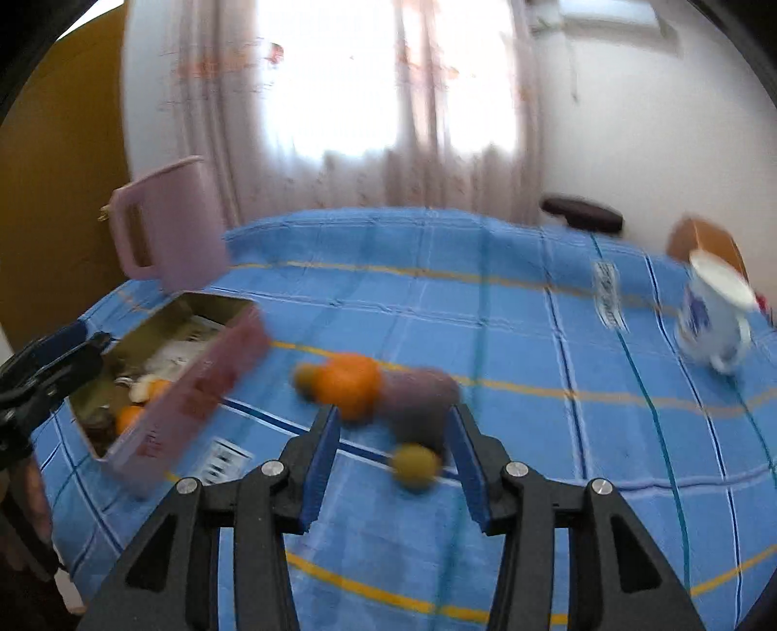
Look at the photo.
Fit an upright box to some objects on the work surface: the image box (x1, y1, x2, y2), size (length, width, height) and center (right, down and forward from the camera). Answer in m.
small yellow-green fruit: [391, 444, 442, 493]; [0.026, 0.021, 0.019]; [0.014, 0.085, 0.149] m

